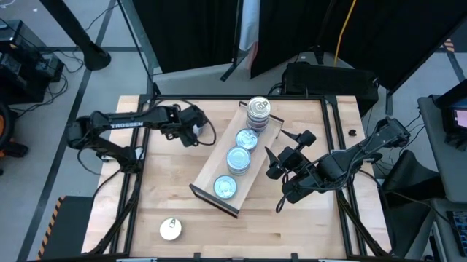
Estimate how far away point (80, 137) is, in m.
0.68
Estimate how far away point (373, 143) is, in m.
0.61
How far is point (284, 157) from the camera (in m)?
0.65
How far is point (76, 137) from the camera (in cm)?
66.9
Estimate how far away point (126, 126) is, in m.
0.72
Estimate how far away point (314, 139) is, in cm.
70.5
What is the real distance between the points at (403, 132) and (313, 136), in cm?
25.3
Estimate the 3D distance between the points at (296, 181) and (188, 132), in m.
0.45
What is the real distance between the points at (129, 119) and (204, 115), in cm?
28.6
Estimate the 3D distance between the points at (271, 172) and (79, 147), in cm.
58.1
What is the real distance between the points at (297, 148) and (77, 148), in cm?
65.7
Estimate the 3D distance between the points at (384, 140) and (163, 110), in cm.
65.0
